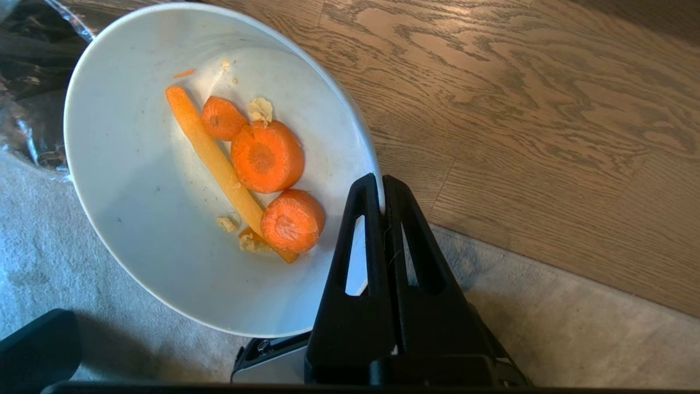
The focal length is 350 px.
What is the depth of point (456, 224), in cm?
70.5
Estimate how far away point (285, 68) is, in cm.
13.6
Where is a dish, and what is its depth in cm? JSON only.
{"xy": [136, 219], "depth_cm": 14.8}
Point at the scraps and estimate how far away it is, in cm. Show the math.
Pixel: (265, 158)
Endpoints: (253, 121), (280, 190)
Size in pixels = sqrt((280 - 253)^2 + (190 - 121)^2) = 74 px
Actual size ≈ 3.0 cm
Depth = focal length * actual size / size in pixels = 350 * 3.0 / 74 = 14.2 cm
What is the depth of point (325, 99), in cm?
13.7
